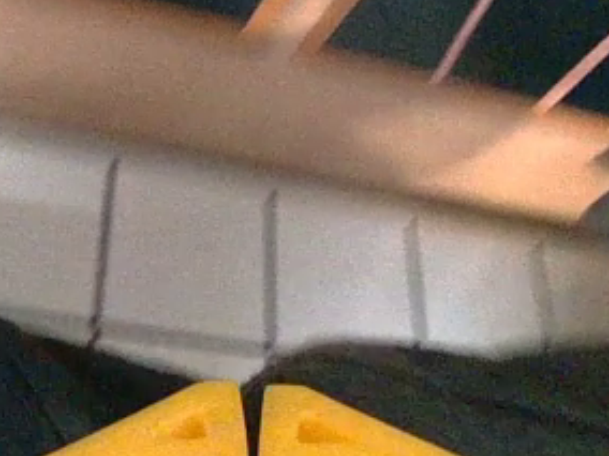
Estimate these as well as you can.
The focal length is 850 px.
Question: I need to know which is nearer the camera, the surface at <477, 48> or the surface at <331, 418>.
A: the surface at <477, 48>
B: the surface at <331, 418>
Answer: B

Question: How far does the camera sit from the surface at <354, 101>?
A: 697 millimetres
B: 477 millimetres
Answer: B

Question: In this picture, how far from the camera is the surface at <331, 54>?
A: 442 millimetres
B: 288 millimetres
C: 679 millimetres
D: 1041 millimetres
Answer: A

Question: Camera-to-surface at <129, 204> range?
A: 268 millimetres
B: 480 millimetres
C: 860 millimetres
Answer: B

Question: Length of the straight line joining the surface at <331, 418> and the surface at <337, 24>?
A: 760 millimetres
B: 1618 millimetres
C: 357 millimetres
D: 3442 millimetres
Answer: C

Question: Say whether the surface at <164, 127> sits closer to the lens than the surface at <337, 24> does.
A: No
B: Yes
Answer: A

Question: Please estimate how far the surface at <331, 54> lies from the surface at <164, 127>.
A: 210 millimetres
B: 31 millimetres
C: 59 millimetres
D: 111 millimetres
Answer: D

